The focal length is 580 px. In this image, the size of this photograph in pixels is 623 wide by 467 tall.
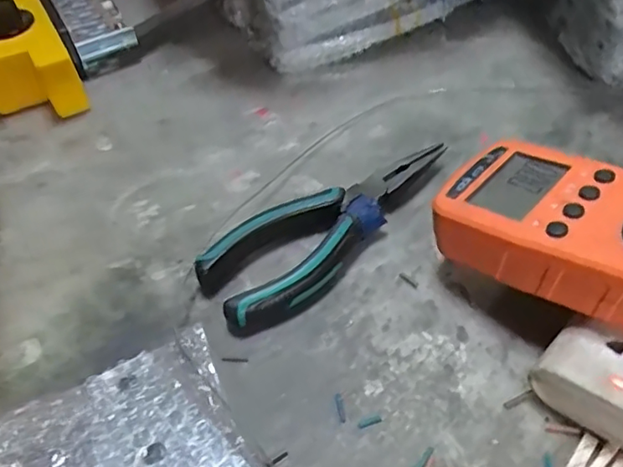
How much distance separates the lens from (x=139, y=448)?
22.7 cm

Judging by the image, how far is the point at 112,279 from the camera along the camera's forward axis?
308 mm

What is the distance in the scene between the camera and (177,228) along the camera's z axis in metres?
0.327

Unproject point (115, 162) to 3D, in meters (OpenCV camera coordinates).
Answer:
(-0.124, -0.045, 0.365)

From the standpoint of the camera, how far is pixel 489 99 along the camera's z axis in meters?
0.386

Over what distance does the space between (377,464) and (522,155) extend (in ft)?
0.526

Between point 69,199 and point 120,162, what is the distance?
0.126 feet

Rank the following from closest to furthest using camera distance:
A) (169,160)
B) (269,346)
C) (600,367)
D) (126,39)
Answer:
1. (600,367)
2. (269,346)
3. (169,160)
4. (126,39)

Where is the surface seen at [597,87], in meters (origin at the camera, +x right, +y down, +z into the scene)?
(0.192, -0.098, 0.387)

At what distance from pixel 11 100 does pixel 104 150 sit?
4.55 inches

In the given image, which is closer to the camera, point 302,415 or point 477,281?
point 302,415

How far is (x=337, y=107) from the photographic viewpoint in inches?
15.29

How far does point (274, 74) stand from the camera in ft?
1.348

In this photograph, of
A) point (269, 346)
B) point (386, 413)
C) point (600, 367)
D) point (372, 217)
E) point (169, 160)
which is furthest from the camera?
point (169, 160)

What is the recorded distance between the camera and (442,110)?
379 mm

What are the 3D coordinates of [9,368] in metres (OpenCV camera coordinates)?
(-0.145, 0.065, 0.276)

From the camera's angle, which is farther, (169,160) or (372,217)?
(169,160)

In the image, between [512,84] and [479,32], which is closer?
[512,84]

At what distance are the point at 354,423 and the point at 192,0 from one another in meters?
0.365

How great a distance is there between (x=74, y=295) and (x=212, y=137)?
133 millimetres

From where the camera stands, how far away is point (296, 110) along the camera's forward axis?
15.47 inches

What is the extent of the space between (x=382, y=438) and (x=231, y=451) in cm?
6.5

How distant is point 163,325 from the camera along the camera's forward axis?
28.7 cm
